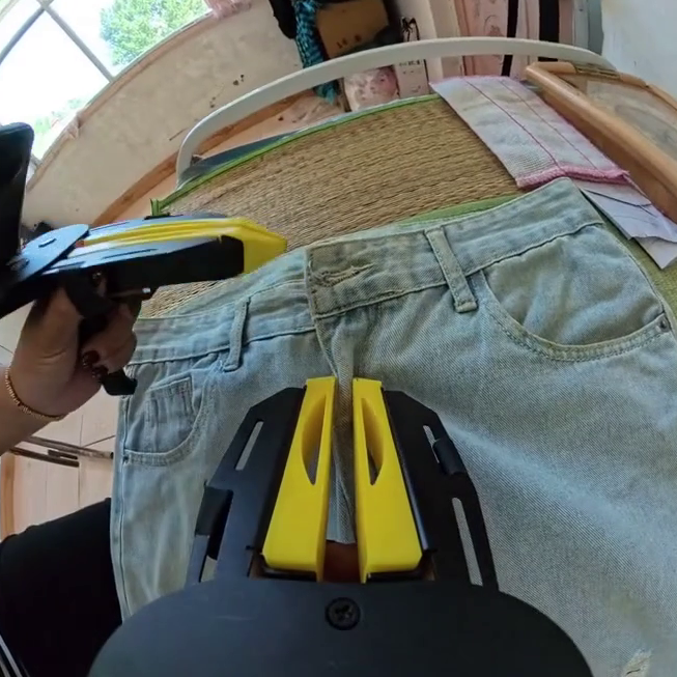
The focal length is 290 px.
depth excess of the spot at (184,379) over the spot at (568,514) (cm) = 11.2
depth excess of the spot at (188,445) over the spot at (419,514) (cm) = 13.3
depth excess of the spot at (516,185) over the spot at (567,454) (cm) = 10.7
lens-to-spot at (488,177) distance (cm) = 24.1
